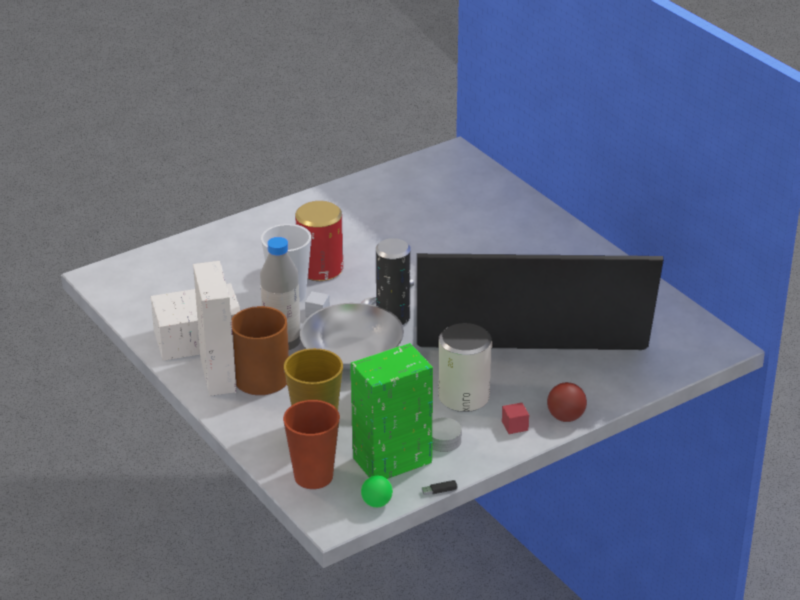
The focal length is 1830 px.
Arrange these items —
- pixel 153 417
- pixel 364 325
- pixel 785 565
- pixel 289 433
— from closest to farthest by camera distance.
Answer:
pixel 289 433, pixel 364 325, pixel 785 565, pixel 153 417

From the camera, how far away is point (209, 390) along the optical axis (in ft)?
8.734

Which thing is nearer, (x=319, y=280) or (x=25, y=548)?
(x=319, y=280)

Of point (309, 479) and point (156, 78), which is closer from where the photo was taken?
point (309, 479)

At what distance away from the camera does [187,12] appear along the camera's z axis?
5523 mm

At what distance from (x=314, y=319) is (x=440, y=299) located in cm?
21.8

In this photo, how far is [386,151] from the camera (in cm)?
484.1

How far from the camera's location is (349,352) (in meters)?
2.748

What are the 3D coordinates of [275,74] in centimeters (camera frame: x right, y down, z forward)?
(-35.3, -63.9, 519.6)

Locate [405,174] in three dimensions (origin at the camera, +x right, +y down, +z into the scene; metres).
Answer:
(0.010, -0.218, 3.180)

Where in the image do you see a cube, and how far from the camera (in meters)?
(515,418), 2.580 meters

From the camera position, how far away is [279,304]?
106.64 inches

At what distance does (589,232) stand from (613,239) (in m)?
0.051

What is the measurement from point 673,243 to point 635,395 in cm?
30.8

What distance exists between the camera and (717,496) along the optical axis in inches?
117.41

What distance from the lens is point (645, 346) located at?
2.750 m

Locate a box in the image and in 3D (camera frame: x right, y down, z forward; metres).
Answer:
(392, 412), at (-0.010, 0.150, 2.453)

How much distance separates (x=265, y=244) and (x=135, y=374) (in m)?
1.322

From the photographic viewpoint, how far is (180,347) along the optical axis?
8.968 ft
